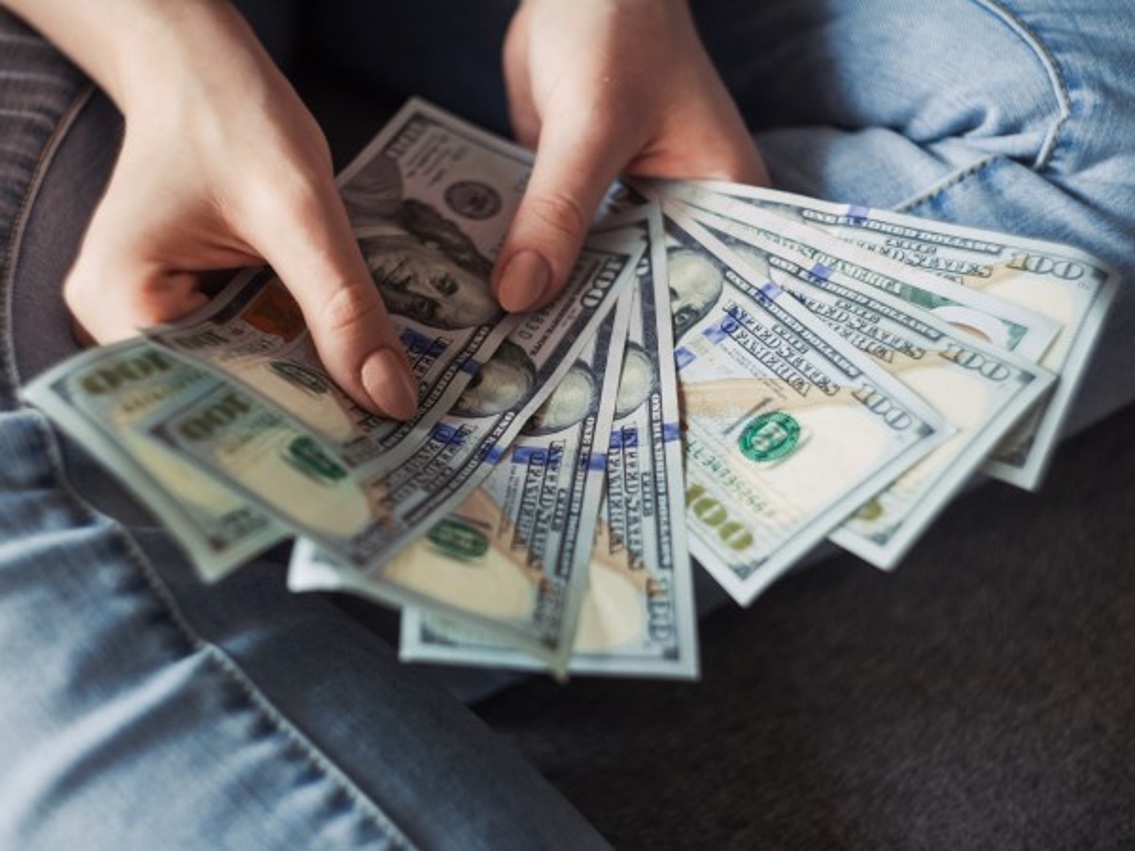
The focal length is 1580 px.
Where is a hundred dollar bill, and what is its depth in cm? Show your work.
Pixel: (628, 526)
Opposite edges: (572, 670), (659, 220)
Span in the image = √((659 − 572)² + (670 − 220)²) = 458 px
Real span ≈ 11.1 cm
Distance from the camera = focal length × real span ÷ span in the image = 1580 × 11.1 ÷ 458 = 38.3 cm
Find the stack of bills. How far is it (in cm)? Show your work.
Pixel: (593, 403)
Opposite edges: (70, 434), (1084, 358)
Span in the image = √((1084 − 70)² + (434 − 358)²) = 1017 px
Real span ≈ 25.8 cm
Distance from the camera = focal length × real span ÷ span in the image = 1580 × 25.8 ÷ 1017 = 40.1 cm
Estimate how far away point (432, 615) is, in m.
0.349
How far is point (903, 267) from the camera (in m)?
0.427
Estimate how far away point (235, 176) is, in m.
0.395
